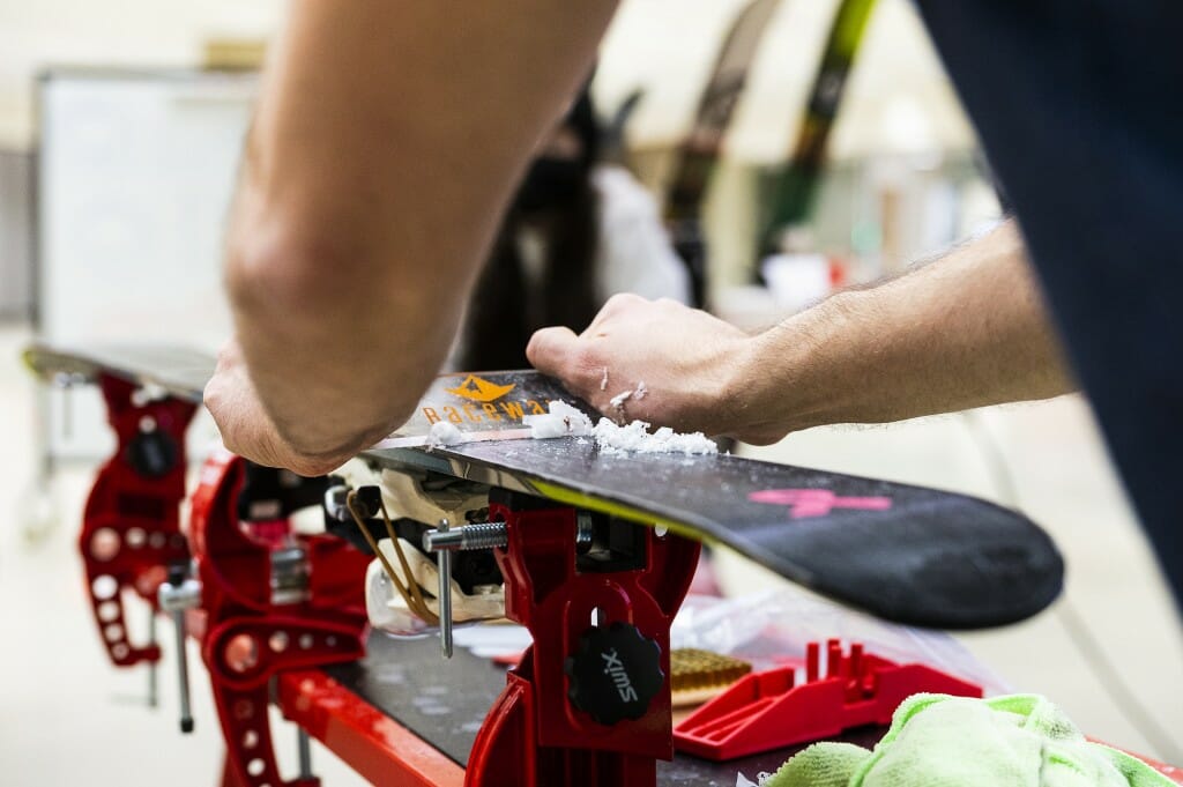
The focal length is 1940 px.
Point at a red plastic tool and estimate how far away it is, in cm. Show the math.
Position in the image: (808, 703)
Endpoints: (674, 734), (979, 687)
Apparent size = √((979 - 674)² + (734 - 687)²) = 309 px
Real size ≈ 17.3 cm
Depth = focal length × real size / apparent size = 1940 × 17.3 / 309 = 108.6 cm
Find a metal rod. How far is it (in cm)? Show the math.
Position in the image: (445, 594)
Endpoints: (444, 519), (446, 656)
Apparent size = √((446 - 444)² + (656 - 519)²) = 137 px
Real size ≈ 6.6 cm
Depth = focal length × real size / apparent size = 1940 × 6.6 / 137 = 93.5 cm
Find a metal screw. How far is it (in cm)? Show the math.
Position in the image: (177, 607)
Endpoints: (177, 566), (186, 732)
Apparent size = √((186 - 177)² + (732 - 566)²) = 166 px
Real size ≈ 10.5 cm
Depth = focal length × real size / apparent size = 1940 × 10.5 / 166 = 122.7 cm
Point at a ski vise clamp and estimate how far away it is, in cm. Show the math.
Position in the image: (135, 511)
Endpoints: (116, 666), (144, 391)
Apparent size = √((144 - 116)² + (666 - 391)²) = 276 px
Real size ≈ 21.2 cm
Depth = focal length × real size / apparent size = 1940 × 21.2 / 276 = 149.0 cm
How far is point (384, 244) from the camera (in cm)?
76.8
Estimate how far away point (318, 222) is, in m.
0.77
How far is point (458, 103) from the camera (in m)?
0.75
